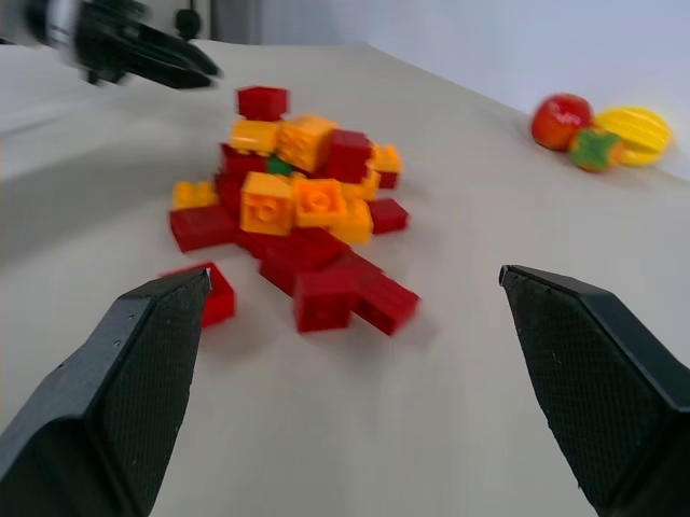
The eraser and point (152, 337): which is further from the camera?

The camera can't see the eraser from here.

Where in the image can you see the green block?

(279, 166)

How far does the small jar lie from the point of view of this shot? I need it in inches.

I don't see any small jar in this image.

